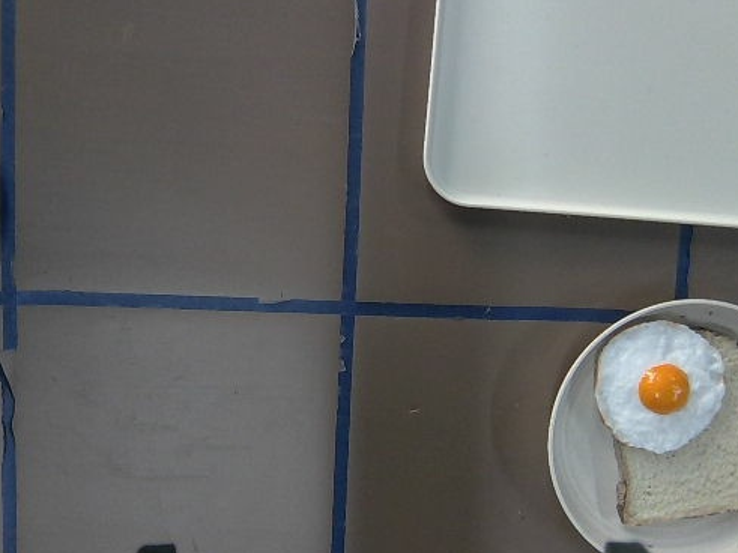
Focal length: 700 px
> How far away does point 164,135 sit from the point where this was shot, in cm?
Approximately 48 centimetres
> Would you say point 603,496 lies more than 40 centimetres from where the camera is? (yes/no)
Yes
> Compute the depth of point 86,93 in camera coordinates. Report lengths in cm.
Approximately 48 centimetres
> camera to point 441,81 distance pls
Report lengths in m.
Approximately 0.49 metres
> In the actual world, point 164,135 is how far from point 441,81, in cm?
Approximately 20 centimetres
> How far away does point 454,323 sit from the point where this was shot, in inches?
Approximately 20 inches
